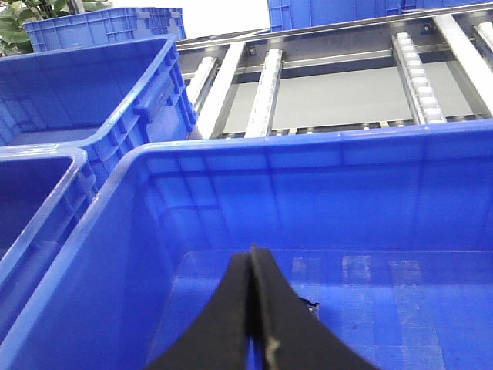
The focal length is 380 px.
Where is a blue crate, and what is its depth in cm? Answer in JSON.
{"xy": [110, 26], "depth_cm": 143.7}
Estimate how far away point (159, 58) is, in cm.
57.0
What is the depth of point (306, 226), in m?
0.413
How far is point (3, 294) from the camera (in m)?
0.291
